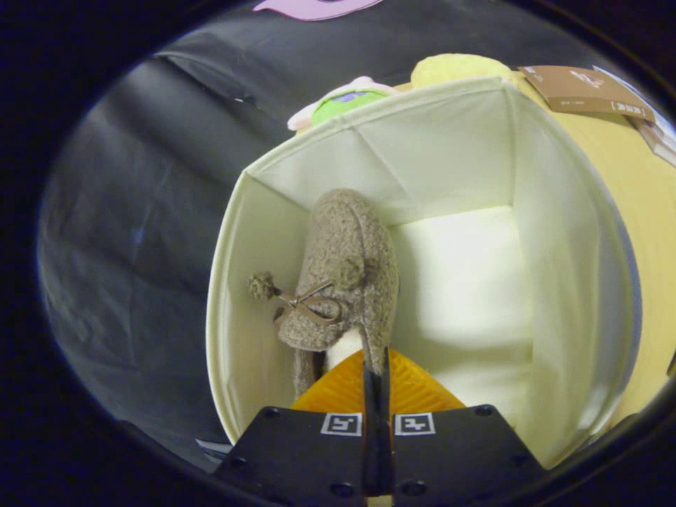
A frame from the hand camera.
How far into the scene is the spot at (472, 234), counting from the camera? Answer: 19.1 cm
Report the point-to-point distance between the spot at (469, 221) and the spot at (472, 234). Answer: 1.5 cm
27 cm: is the spot at (383, 175) farther than that from the camera? (Y/N) Answer: N
In terms of distance to the camera, which is greater: the spot at (469, 221) or the spot at (510, 350)? Answer: the spot at (469, 221)
Compute the norm of the vector from the spot at (383, 175) to the spot at (510, 350). Answer: 20.0 cm
Check the photo: how much farther is the spot at (443, 292) than the spot at (343, 395)? Answer: 11.4 cm
depth of the spot at (384, 185) Answer: 16.9 cm
I'd like to know the distance between the spot at (343, 395) and the spot at (384, 185). Answer: 16.1 cm
